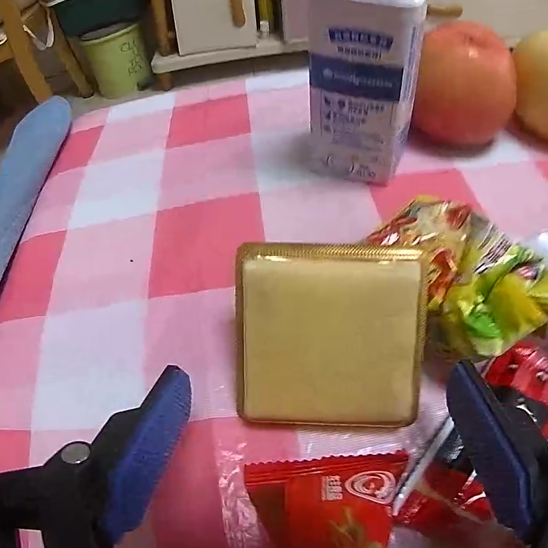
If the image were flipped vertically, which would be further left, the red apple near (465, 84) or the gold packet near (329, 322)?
The gold packet.
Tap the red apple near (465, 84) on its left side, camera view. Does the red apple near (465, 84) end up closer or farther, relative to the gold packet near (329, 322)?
Farther.
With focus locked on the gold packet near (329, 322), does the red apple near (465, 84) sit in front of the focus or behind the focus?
Behind the focus.
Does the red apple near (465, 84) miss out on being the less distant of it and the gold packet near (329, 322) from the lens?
Yes.
